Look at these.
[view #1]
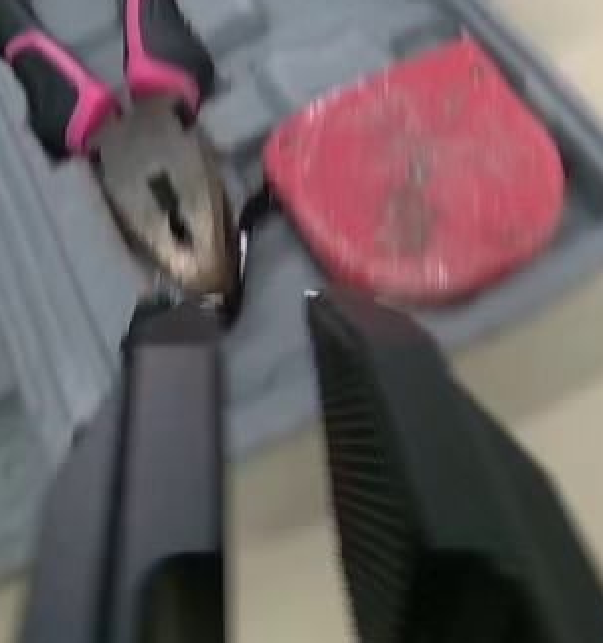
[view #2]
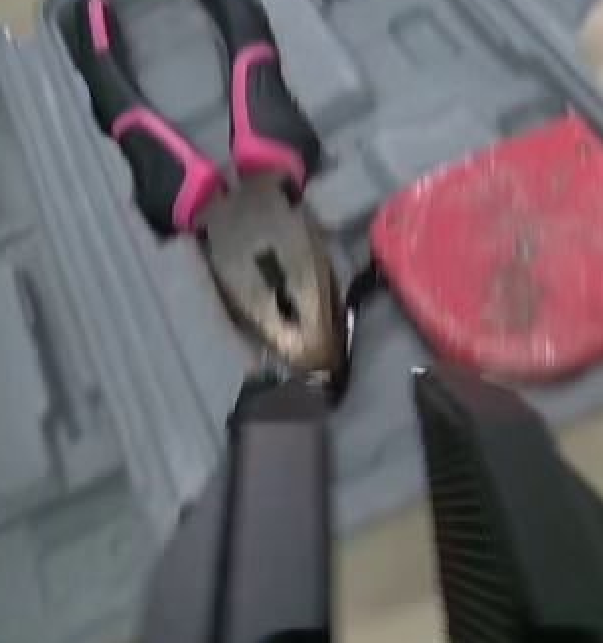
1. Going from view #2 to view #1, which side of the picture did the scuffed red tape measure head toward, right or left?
Left
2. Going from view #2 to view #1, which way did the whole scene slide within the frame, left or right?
Left
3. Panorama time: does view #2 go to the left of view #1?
Yes
